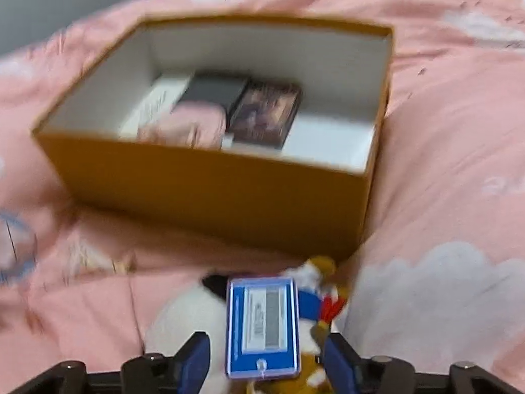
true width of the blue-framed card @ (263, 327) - 3.9 cm
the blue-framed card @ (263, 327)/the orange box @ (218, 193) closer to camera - the blue-framed card
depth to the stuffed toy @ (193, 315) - 22.9 cm
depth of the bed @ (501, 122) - 23.5 cm
